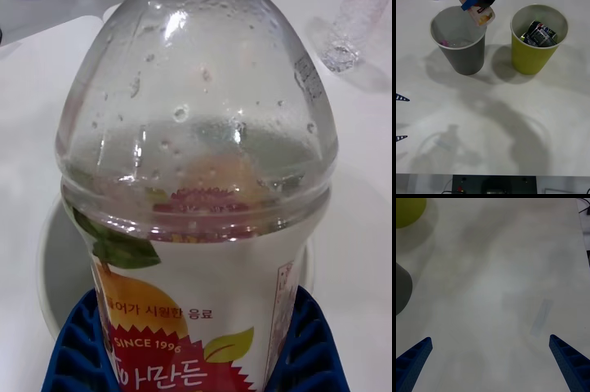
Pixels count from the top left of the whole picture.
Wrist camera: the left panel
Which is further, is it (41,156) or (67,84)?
(67,84)

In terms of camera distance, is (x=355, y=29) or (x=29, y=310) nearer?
(x=29, y=310)

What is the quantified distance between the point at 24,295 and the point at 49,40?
20.16 inches

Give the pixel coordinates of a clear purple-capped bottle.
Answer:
[353,13]

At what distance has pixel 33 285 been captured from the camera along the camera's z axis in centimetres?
45.4

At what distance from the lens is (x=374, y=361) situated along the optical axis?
0.403 meters

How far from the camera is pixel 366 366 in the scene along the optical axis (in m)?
0.401

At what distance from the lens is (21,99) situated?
588 mm

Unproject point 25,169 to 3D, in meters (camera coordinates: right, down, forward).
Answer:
(-0.285, -0.044, 0.529)

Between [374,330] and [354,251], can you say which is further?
[354,251]

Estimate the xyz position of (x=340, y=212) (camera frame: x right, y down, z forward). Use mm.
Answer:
(217, 24, 486)

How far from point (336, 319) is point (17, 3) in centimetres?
231.8

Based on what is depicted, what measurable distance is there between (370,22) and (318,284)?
0.414 m

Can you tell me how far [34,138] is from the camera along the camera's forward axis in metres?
0.554

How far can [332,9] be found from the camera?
0.669 meters

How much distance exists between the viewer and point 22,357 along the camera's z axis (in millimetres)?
418

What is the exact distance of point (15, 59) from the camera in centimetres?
63.1

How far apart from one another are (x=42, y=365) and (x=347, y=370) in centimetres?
38.4
